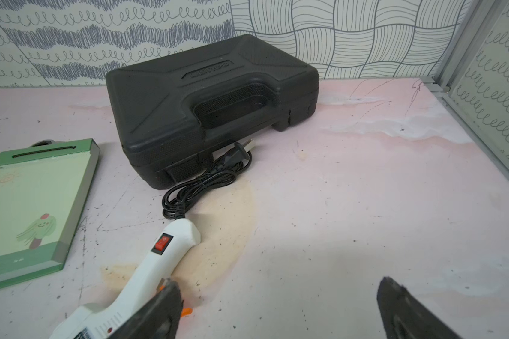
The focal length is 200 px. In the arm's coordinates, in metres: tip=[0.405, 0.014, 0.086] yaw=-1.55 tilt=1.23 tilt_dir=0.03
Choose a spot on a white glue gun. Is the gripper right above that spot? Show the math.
White glue gun: pixel (92, 322)
Spot straight below the gripper: (280, 323)
Offset right in the image ≈ -0.121 m
Offset up in the image ≈ -0.004 m
Image right, in the arm's axes = (cos(yaw), sin(yaw)) = (cos(-1.55), sin(-1.55)) = (0.021, -1.000)
Image up, in the arm's axes = (-sin(yaw), cos(yaw)) = (1.000, 0.021)
Move = offset right · image right + offset up · image up = -0.121 · (0.021, -1.000) + (-0.004) · (1.000, 0.021) = (-0.007, 0.121) m
New position = tip + move = (0.405, 0.014) + (-0.007, 0.121) = (0.398, 0.135) m
Length of the move = √((-0.007)² + 0.121²) = 0.121 m
Lined up (within 0.02 m)? 0.121 ≥ 0.02, so no
